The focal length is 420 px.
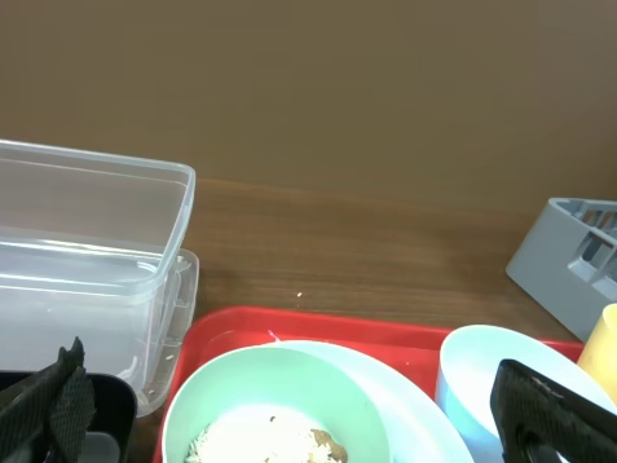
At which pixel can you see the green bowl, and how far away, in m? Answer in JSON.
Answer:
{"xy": [298, 413], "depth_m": 0.284}

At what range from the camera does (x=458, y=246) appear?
56.3 centimetres

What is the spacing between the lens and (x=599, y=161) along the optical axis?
0.671 meters

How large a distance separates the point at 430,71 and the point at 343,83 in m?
0.118

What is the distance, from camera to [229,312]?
1.134ft

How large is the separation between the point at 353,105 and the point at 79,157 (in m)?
0.362

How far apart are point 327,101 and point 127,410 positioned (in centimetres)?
45.4

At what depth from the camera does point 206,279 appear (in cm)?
40.1

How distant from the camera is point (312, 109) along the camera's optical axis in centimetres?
57.4

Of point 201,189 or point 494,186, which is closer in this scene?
point 201,189

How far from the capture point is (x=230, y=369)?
264mm

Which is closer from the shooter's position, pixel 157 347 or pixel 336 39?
pixel 157 347

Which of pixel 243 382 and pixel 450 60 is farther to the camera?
pixel 450 60

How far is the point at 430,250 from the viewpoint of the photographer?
538 millimetres

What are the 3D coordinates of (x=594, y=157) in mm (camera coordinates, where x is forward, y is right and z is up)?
(666, 444, 116)

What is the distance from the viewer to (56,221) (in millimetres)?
376

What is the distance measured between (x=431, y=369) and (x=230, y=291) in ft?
0.622

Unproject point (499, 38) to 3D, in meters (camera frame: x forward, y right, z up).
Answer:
(0.558, 0.251, 0.254)
